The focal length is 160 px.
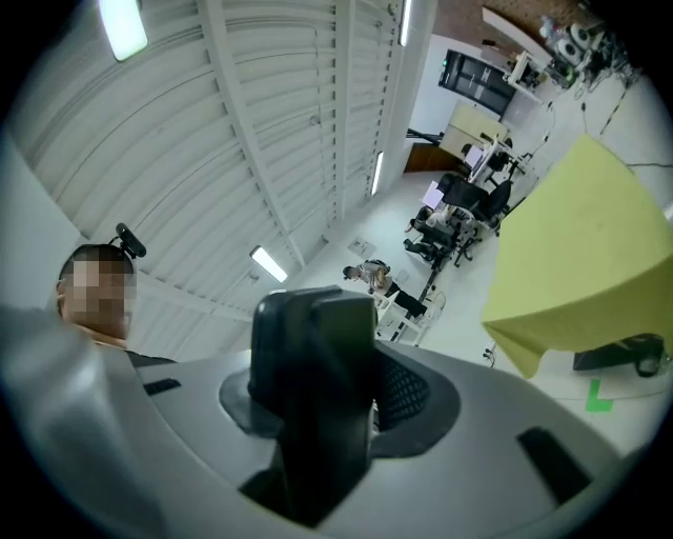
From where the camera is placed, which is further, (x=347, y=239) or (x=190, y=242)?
(x=347, y=239)

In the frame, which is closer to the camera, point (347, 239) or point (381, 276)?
point (381, 276)

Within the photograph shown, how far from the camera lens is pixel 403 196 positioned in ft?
15.142

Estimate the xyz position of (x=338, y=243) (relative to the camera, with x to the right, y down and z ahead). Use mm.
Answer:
(-14, -599, 4082)

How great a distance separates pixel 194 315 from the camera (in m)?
2.008

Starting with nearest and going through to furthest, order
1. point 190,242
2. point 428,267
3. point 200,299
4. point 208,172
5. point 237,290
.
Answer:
point 208,172 < point 190,242 < point 200,299 < point 237,290 < point 428,267

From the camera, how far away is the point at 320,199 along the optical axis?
3084 millimetres

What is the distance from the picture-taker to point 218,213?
157.6 cm

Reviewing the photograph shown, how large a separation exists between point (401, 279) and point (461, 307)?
1.846 meters

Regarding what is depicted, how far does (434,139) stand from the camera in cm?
454.2

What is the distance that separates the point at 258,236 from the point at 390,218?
3.486 m

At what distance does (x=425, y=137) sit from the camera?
4615 millimetres

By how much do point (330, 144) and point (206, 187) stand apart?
2.015 m

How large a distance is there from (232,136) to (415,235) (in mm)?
2973

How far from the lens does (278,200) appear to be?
6.635 ft

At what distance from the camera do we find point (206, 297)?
2092 millimetres

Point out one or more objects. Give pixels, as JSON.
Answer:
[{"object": "calculator", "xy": [313, 358]}]

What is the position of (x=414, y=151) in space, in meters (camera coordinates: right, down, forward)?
(2.743, -4.173, 4.692)
